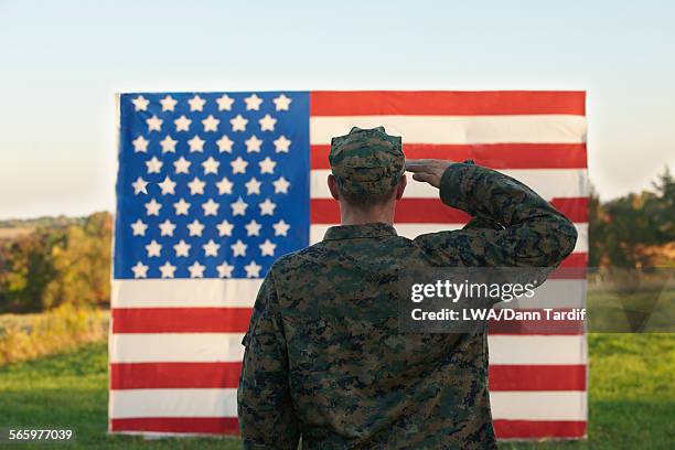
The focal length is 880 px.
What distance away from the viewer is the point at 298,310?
2084mm

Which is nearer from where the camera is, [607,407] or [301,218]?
[301,218]

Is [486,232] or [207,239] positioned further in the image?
[207,239]

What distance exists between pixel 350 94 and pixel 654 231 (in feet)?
58.2

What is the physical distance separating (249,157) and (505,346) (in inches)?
92.2

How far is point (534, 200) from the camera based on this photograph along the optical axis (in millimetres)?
2072

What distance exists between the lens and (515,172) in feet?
21.3

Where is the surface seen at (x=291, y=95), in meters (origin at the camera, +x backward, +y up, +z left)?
(-6.55, 0.97, 0.34)

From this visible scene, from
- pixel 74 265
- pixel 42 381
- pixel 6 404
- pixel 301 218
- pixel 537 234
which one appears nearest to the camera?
pixel 537 234

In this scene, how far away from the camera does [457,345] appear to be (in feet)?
6.91

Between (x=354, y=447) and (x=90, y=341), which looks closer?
(x=354, y=447)

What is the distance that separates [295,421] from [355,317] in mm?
335

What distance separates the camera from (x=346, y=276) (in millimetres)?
2061

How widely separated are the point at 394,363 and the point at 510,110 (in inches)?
187

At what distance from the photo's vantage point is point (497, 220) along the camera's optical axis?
2.12 metres

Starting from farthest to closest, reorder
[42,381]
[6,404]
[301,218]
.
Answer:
1. [42,381]
2. [6,404]
3. [301,218]

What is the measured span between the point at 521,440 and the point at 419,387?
15.5 feet

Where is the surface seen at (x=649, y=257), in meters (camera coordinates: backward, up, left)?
(-21.25, -0.79, -7.53)

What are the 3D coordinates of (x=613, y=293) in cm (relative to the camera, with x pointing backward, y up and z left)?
(-638, -50, -200)

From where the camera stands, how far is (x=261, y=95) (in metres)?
6.55

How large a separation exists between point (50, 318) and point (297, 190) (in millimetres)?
8740

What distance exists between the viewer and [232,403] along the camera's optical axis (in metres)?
6.49

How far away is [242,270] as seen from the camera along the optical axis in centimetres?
648
